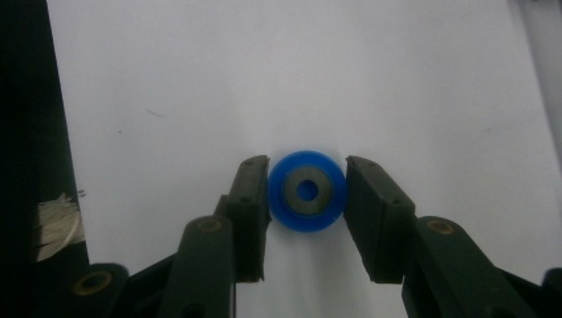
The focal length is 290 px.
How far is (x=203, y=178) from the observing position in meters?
0.118

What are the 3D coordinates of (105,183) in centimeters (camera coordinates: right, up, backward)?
(-7.2, -1.0, -11.8)

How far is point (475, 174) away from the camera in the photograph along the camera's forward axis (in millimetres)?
117

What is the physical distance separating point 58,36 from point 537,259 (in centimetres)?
21.8

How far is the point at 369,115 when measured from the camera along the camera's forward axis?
0.119 m

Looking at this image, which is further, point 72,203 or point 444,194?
point 72,203

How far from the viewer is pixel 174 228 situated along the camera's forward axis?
11.7cm

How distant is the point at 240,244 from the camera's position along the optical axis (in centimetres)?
7.1

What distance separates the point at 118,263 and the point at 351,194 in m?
0.098

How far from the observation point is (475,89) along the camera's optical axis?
11.9 centimetres

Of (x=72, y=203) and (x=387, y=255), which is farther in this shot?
(x=72, y=203)

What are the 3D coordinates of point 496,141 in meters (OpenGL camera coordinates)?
(0.089, 0.007, -0.118)

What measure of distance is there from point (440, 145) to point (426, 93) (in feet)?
0.073

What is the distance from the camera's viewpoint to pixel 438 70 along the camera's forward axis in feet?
0.391

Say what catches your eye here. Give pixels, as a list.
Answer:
- small blue ring (306, 219)

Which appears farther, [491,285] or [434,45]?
[434,45]

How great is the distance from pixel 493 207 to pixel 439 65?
62 millimetres

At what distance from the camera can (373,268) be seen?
0.239ft
